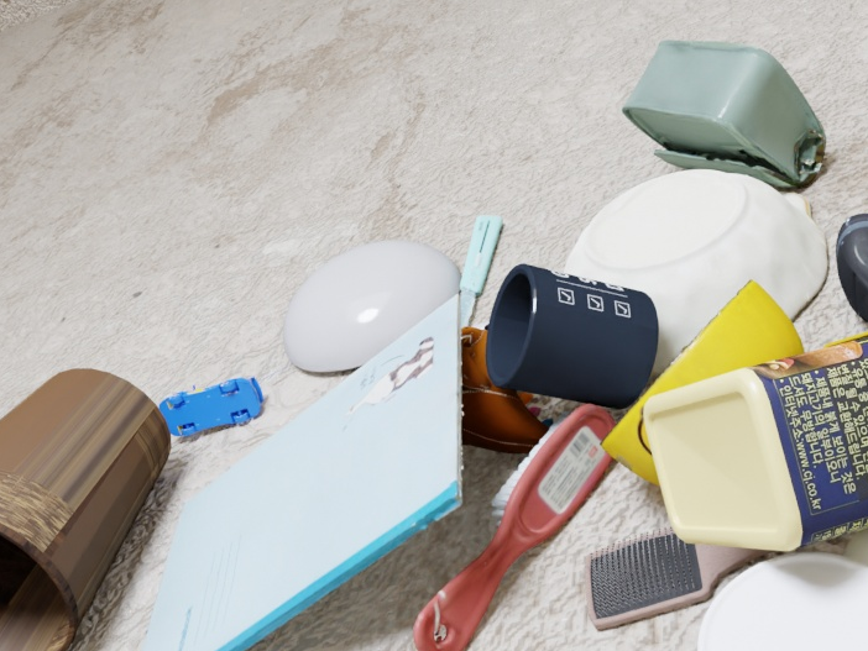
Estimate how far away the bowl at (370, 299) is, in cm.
88.1
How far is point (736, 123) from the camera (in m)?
0.786
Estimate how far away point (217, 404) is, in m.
0.843
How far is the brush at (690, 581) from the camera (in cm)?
56.0
